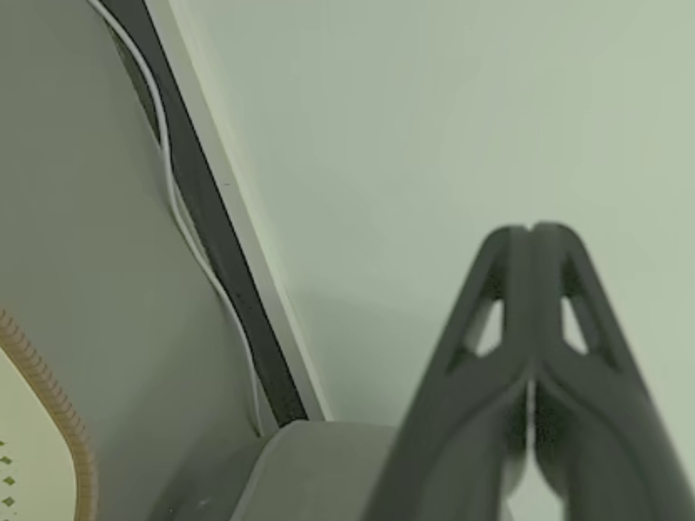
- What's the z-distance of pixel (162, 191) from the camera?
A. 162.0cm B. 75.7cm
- B
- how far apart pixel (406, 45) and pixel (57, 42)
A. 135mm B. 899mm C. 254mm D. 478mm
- C
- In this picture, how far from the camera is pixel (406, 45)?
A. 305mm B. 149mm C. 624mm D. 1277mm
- C
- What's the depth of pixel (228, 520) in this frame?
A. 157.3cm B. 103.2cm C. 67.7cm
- C
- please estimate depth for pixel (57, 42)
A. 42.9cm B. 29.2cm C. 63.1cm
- C
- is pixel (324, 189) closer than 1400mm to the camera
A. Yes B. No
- A
